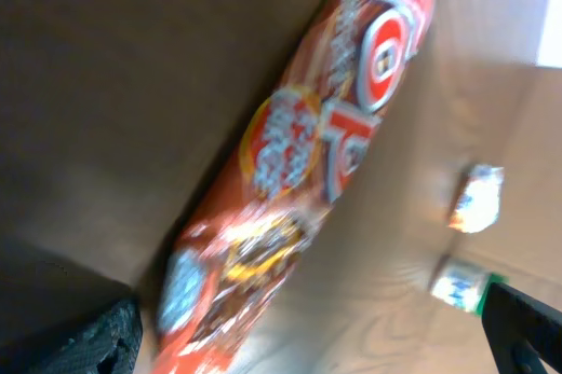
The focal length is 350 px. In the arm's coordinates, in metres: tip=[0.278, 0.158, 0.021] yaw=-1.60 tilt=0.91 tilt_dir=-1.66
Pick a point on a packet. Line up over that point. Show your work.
Packet: pixel (302, 161)
Where the gripper would land: (240, 285)
Offset right in the picture ≈ 0.025 m
Offset up in the picture ≈ 0.034 m
Picture right, in the arm's axes = (cos(yaw), sin(yaw)) = (cos(-1.60), sin(-1.60)) = (-0.029, -1.000)
Picture up, in the arm's axes = (-sin(yaw), cos(yaw)) = (1.000, -0.029)
Move = offset right × picture right + offset up × picture up = 0.025 × (-0.029, -1.000) + 0.034 × (1.000, -0.029) = (0.033, -0.026) m
New position = tip + move = (0.278, 0.158) + (0.033, -0.026) = (0.311, 0.132) m
Length of the move = √(0.033² + (-0.026)²) = 0.042 m
Lined up before moving (within 0.02 m)? 0.042 ≥ 0.02, so no
